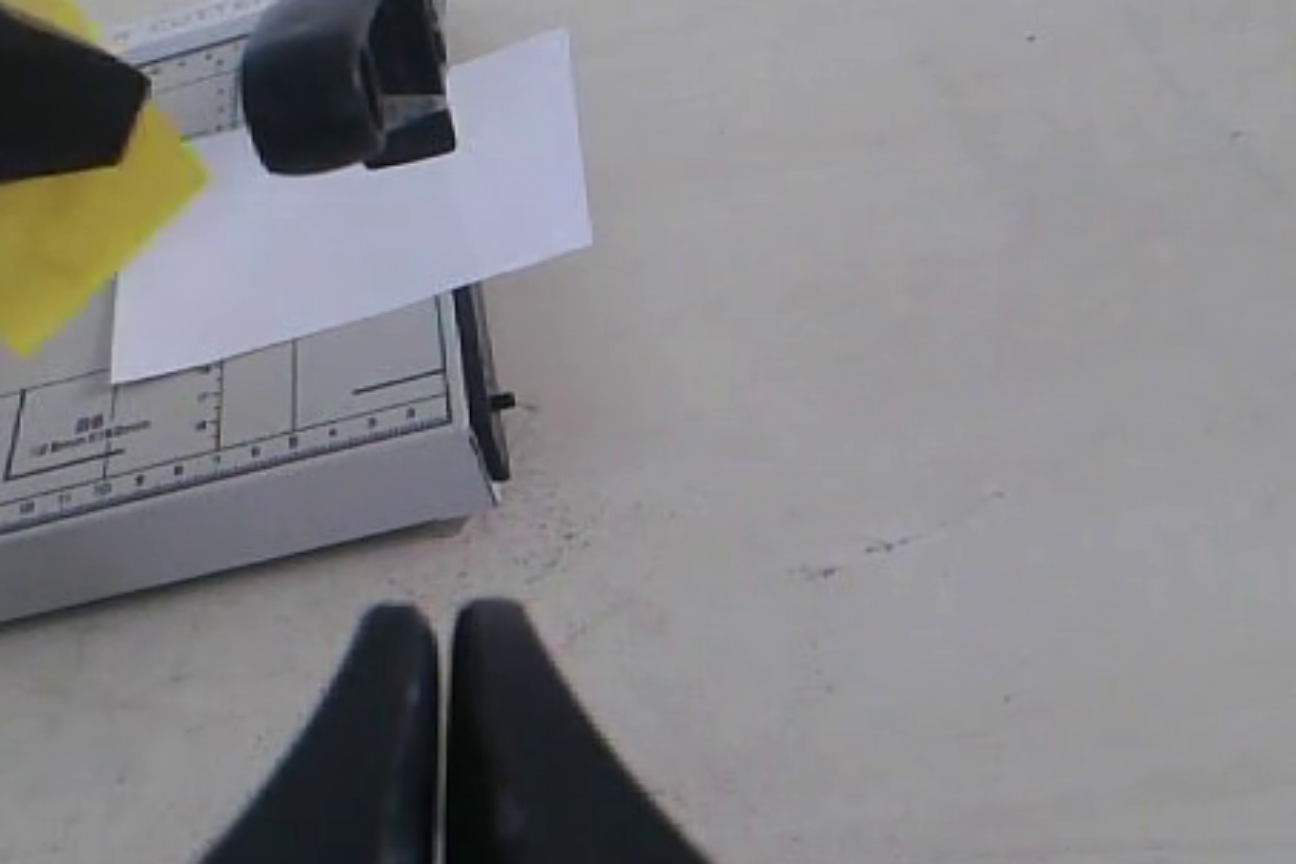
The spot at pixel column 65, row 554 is 0.027 m above the table.
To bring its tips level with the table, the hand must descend 0.176 m.
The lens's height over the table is 0.279 m.
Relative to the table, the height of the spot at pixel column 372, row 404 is 0.037 m.
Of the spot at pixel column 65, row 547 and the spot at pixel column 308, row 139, the spot at pixel column 65, row 547 is lower.
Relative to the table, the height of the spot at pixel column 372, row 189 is 0.037 m.
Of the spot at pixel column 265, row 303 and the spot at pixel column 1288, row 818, the spot at pixel column 1288, row 818 is lower.
